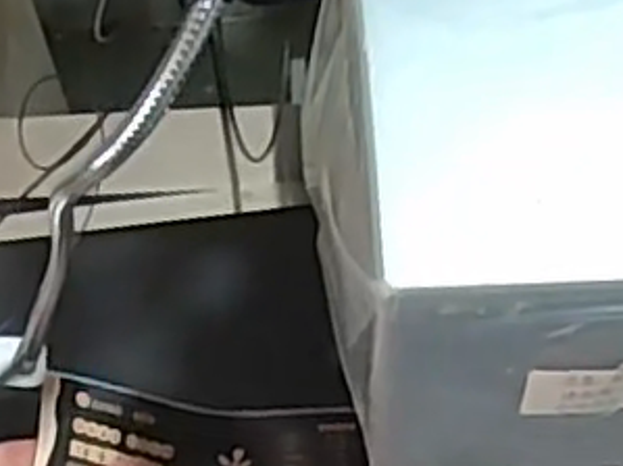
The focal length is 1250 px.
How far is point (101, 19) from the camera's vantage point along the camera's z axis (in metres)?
1.283

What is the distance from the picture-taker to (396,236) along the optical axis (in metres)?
0.257

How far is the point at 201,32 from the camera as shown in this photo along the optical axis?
31.2cm

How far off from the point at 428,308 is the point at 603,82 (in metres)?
0.069

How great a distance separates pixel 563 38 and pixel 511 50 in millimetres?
12

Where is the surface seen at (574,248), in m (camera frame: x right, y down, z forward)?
(0.053, 0.003, 0.256)

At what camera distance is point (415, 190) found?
0.864ft

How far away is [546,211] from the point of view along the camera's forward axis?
26.1 centimetres

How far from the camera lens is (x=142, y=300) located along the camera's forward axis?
553mm

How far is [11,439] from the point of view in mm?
465

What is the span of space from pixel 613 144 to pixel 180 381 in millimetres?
305

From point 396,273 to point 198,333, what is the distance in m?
0.287

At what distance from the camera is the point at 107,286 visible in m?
0.545

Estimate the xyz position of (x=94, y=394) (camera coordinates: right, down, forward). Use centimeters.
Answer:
(-8.5, 6.3, 49.4)

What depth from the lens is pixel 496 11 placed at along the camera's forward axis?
290mm

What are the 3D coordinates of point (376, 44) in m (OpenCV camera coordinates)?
(0.015, -0.043, 0.284)
